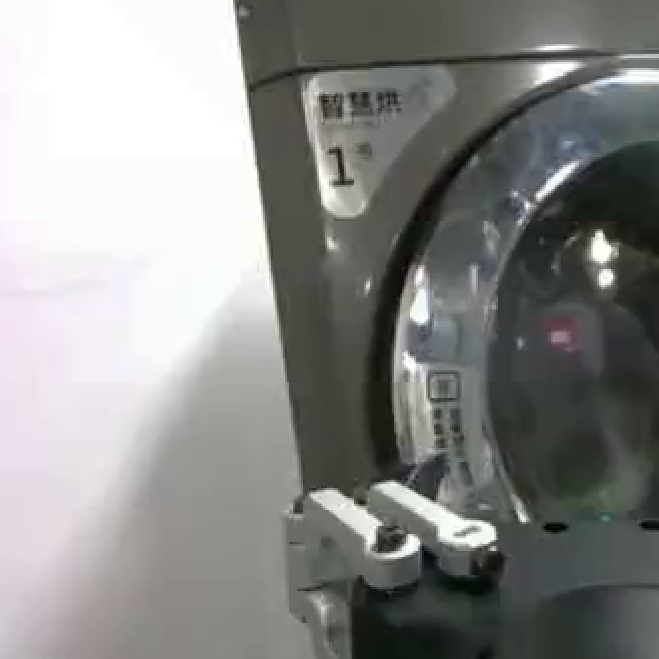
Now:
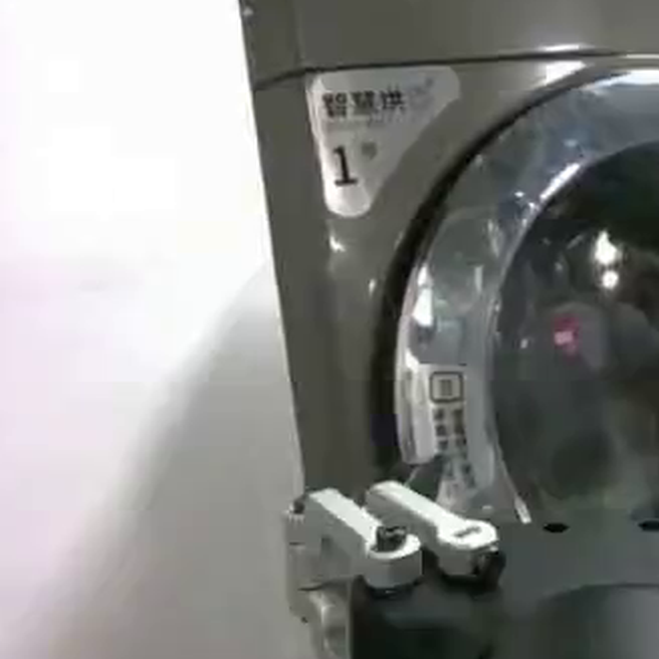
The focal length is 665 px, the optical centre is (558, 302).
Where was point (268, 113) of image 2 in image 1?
[263, 114]
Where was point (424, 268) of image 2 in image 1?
[421, 268]
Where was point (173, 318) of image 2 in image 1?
[168, 319]
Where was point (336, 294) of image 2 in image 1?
[332, 294]
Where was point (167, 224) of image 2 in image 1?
[162, 224]
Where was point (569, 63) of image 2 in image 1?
[565, 63]
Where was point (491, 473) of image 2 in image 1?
[489, 472]
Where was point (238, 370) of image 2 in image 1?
[233, 371]
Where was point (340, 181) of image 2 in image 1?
[336, 182]
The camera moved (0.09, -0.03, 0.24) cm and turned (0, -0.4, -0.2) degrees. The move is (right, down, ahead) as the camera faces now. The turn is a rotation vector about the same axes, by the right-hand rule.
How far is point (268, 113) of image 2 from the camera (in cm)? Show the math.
Match in image 1: (263, 114)
Lens distortion: small
With the camera's turn undone = (263, 114) rotated by (0, 0.4, 0.2) degrees = (269, 114)
Disparity in x = 269 - 268 = 1 px, too small to triangulate
Estimated depth: about 54.9 cm
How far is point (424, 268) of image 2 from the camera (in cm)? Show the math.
Match in image 1: (421, 268)
Lens distortion: small
With the camera's turn undone = (421, 268) rotated by (0, 0.4, 0.2) degrees = (426, 268)
Disparity in x = 426 - 424 = 2 px, too small to triangulate
Estimated depth: about 52.4 cm
